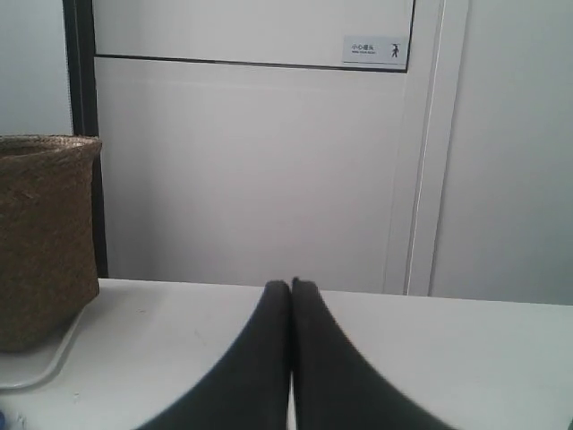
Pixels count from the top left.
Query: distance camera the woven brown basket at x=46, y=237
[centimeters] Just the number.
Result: 54.1
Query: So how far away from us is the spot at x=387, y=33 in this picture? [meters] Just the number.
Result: 1.074
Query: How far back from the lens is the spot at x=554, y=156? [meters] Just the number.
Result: 1.067
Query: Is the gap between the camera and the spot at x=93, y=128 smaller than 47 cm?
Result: No.
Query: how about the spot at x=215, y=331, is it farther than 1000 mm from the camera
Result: No.
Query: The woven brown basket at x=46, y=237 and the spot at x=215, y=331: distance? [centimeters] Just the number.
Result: 25.2
